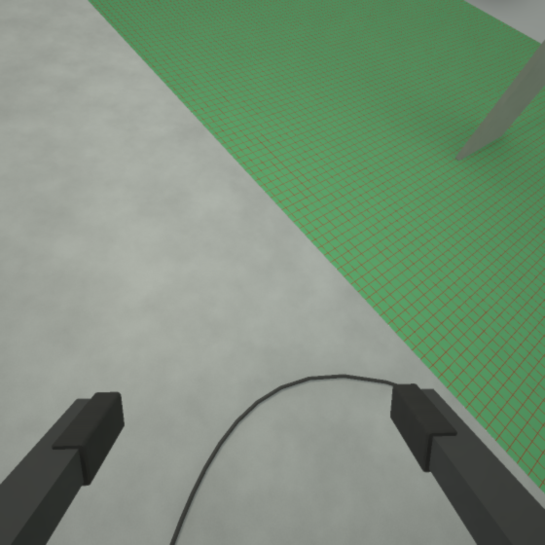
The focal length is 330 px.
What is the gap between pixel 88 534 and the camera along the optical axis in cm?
22.4

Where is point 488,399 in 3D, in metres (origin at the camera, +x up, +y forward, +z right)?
(-0.500, 1.295, 0.848)

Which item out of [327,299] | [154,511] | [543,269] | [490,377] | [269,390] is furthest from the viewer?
[543,269]

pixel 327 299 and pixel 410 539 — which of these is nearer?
pixel 410 539

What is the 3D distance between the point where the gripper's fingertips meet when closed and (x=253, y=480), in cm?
18.8

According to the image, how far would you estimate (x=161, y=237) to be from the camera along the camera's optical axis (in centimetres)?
35.6

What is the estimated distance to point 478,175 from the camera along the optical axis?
2.027m

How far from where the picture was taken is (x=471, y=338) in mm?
1427

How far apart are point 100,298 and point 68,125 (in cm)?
26.2

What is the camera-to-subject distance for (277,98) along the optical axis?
2142 mm

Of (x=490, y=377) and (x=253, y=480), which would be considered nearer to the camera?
(x=253, y=480)

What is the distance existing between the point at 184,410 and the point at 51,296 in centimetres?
16.5

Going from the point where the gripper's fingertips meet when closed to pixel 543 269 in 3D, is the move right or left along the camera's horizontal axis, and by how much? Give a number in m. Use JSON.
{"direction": "right", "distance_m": 1.404}

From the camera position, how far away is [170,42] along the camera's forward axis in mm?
2308

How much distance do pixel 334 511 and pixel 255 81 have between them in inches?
96.51

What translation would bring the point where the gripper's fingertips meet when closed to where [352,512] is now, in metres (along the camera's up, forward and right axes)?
(-0.141, 0.145, 0.066)

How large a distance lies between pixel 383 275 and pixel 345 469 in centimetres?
135.4

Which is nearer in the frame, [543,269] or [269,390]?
[269,390]

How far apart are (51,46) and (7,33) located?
0.232ft

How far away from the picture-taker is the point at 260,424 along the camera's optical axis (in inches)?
10.83

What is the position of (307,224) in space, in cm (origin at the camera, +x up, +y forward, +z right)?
(23.8, 162.6, 17.1)

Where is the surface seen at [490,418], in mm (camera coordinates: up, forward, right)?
(-559, 1257, 834)

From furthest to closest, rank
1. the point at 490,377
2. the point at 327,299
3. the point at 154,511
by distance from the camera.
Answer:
the point at 490,377, the point at 327,299, the point at 154,511

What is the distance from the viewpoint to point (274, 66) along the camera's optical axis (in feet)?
7.677

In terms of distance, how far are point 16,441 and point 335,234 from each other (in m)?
1.497

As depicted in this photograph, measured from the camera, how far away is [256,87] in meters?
2.176
